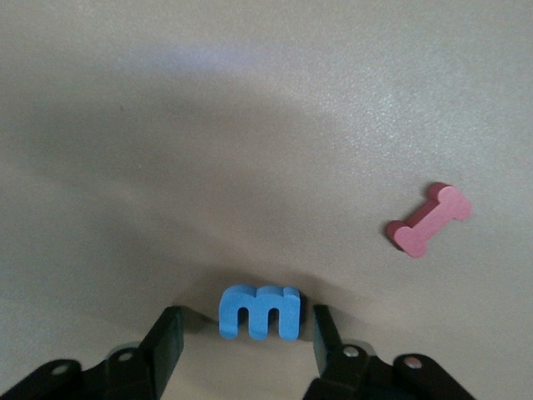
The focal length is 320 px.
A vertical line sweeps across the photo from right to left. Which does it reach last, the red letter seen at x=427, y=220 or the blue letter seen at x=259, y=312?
the blue letter

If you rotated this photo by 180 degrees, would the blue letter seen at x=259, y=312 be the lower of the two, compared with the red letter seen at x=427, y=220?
no

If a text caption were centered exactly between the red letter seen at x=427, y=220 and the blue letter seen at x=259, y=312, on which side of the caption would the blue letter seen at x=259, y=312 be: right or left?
left

